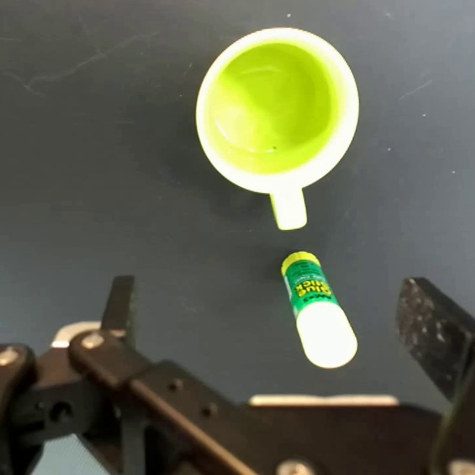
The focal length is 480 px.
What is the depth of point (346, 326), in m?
0.292
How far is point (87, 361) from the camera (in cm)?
10.8
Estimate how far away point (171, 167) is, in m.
0.369
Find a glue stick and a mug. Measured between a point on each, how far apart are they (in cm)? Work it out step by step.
Glue stick: pixel (309, 297), depth ~ 31.6 cm
Mug: pixel (274, 111), depth ~ 34.4 cm
Offset across the image ~ 13.0 cm
Depth offset = 34.4 - 31.6 = 2.8 cm
Total distance = sqrt(offset across the image**2 + depth offset**2) = sqrt(13.0**2 + 2.8**2) = 13.3 cm
